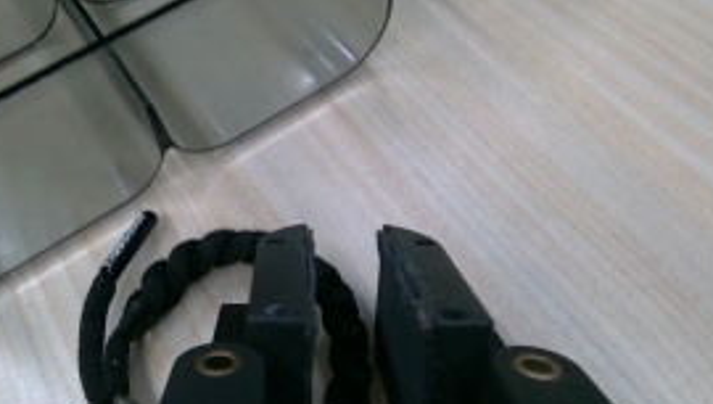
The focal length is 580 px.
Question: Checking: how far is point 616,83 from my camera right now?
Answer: 6 in.

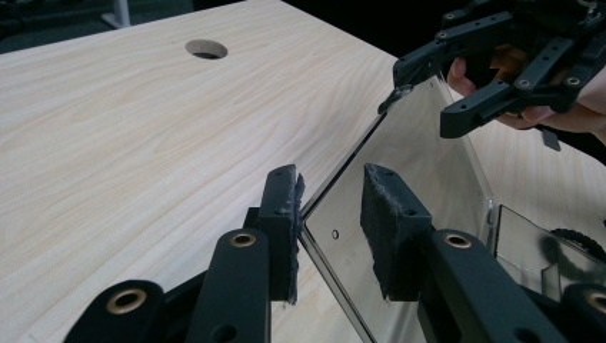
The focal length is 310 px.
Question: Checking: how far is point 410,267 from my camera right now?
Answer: 3 in.

